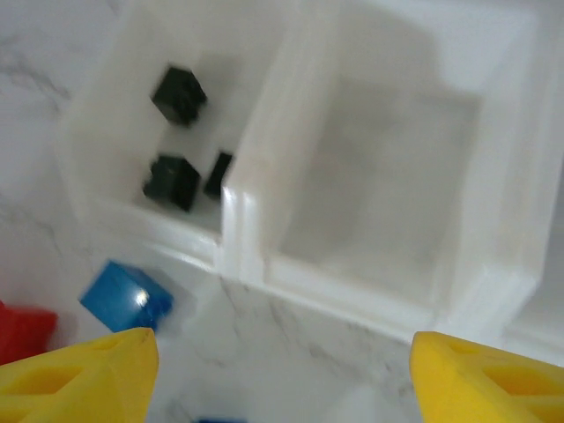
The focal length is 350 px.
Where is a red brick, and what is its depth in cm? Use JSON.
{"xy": [22, 330], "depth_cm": 21.8}
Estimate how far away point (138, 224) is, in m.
0.211
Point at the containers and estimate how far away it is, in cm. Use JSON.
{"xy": [240, 231], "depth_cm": 18.0}
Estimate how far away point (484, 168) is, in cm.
18.9
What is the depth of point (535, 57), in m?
0.168
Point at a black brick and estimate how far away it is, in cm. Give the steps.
Position in the image: (218, 174)
Opposite edges: (210, 196), (224, 152)
Size in the image = sqrt((224 - 210)^2 + (196 - 152)^2) = 46 px
Actual size: about 3.2 cm
Depth = focal length * actual size / size in the image = 350 * 3.2 / 46 = 24.3 cm
